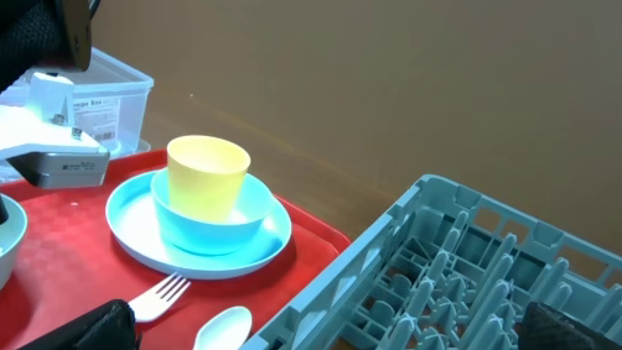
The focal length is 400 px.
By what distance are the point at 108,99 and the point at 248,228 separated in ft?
0.73

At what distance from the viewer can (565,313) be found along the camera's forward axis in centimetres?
42.2

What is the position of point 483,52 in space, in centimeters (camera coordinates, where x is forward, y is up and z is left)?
(52.4, 16.4, -23.1)

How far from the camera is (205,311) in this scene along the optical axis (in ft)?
1.08

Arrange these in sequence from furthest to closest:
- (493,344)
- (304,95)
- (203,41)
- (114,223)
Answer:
(203,41), (304,95), (114,223), (493,344)

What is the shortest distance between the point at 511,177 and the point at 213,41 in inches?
22.01

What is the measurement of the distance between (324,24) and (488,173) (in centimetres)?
33.8

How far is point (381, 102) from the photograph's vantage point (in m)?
0.61

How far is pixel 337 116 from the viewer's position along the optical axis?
659 mm

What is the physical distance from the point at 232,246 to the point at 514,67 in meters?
0.42

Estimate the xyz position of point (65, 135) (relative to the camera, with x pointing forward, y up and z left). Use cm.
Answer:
(23.2, 2.3, 13.9)

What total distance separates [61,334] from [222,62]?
723 millimetres

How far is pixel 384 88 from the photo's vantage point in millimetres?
607

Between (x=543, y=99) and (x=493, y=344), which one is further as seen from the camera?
(x=543, y=99)

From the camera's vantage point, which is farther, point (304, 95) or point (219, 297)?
point (304, 95)

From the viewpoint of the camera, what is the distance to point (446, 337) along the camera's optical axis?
35.1cm

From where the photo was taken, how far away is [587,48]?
1.526 feet

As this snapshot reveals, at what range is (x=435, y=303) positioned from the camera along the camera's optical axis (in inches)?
14.71

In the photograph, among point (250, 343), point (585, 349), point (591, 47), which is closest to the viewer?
point (585, 349)

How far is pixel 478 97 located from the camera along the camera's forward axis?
0.54 metres

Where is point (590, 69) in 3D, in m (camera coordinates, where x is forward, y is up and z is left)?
(0.470, 0.128, -0.340)

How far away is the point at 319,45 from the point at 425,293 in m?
0.43

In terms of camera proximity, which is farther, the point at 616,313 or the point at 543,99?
the point at 543,99
